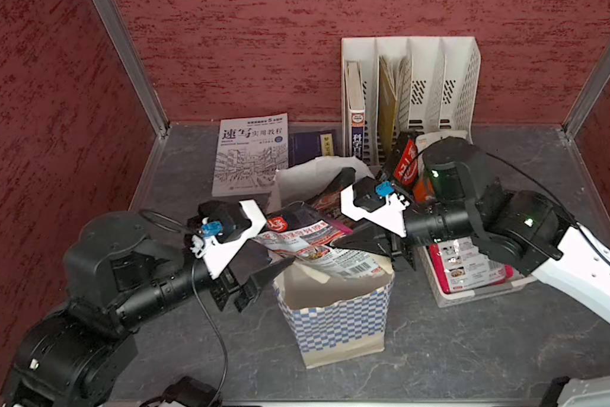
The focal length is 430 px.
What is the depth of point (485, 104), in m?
1.21
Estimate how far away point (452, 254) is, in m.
0.88
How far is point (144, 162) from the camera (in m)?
1.21
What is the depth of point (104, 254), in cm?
37.1
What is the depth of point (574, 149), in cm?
125.4
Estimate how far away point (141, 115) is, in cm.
118.8
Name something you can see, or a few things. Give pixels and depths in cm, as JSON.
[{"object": "brown folders in organizer", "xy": [393, 89], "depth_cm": 98.6}]
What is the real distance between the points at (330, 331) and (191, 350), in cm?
32.3
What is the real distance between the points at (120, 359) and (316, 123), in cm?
93.4
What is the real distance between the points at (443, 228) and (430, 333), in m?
0.43
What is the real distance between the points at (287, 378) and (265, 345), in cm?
7.8
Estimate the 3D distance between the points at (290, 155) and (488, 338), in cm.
64.5
